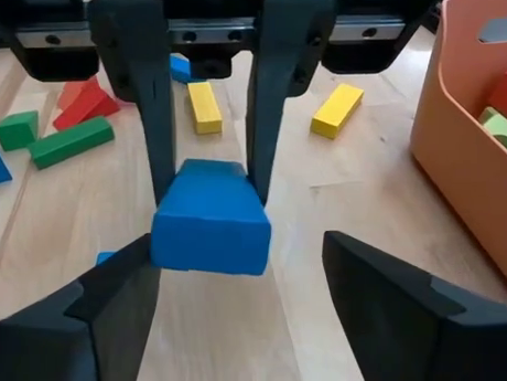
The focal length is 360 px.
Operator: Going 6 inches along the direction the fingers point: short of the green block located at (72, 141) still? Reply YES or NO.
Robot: YES
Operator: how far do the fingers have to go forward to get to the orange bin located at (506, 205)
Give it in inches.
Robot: Roughly 3.7 inches ahead of the tips.
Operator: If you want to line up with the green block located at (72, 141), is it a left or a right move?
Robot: left
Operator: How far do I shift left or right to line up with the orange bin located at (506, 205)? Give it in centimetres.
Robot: About 16.4 centimetres to the right.
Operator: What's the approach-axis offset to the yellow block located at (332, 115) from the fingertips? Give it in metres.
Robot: I'd say 0.241 metres.
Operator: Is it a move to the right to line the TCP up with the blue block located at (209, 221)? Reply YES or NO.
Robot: NO
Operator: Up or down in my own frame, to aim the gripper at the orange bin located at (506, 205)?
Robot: For pointing at the orange bin located at (506, 205), the required vertical shift in the gripper's frame is down.
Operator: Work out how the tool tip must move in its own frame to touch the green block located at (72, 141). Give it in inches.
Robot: It's 5.2 inches to the left, 0.8 inches down and 8.4 inches forward in the gripper's frame.
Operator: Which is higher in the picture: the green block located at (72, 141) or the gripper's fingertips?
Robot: In the picture, the green block located at (72, 141) appears higher than the gripper's fingertips.
